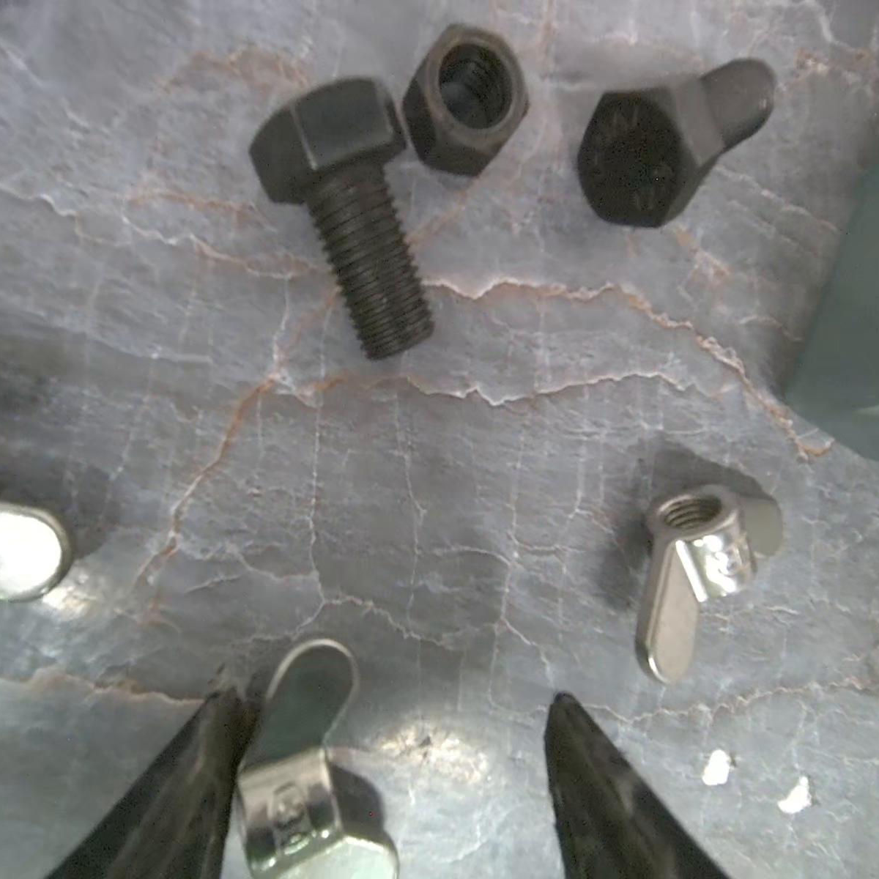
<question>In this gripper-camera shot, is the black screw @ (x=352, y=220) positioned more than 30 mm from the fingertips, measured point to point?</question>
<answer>Yes.</answer>
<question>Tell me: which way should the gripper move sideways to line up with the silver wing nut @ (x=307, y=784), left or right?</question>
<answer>left</answer>
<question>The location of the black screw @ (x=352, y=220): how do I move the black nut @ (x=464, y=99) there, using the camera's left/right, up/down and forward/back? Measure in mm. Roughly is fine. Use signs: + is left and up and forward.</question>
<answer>[21, -29, -16]</answer>
